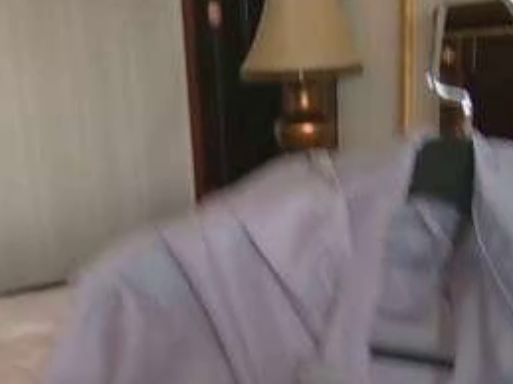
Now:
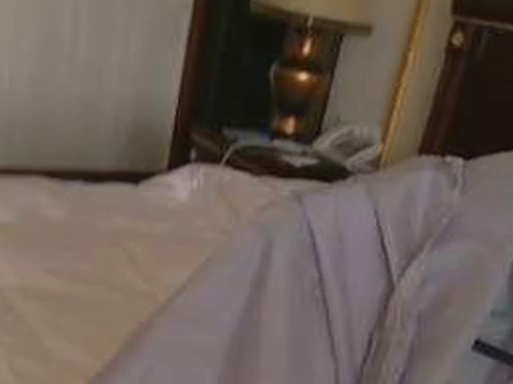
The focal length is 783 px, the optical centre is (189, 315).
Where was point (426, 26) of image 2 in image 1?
[415, 51]
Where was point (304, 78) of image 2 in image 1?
[309, 129]
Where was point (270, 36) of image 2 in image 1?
[267, 99]
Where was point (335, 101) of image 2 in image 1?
[345, 143]
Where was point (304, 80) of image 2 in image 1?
[309, 131]
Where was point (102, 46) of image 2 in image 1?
[111, 148]
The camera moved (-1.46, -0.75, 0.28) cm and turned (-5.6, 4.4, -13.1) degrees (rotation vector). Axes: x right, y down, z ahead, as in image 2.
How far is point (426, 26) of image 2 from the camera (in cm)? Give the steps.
Same point in image 1: (415, 51)
Lens distortion: small
Without the rotation = (415, 51) rotated by (5.6, -4.4, 13.1) degrees = (421, 23)
Parallax in x = 421 − 426 = -5 px, too small to triangulate
Depth by eye ≈ 258.8 cm
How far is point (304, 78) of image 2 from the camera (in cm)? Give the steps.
Same point in image 1: (309, 129)
Lens distortion: small
Without the rotation = (309, 129) rotated by (5.6, -4.4, 13.1) degrees = (299, 75)
Parallax in x = 299 − 304 = -5 px, too small to triangulate
Depth by eye ≈ 275.9 cm
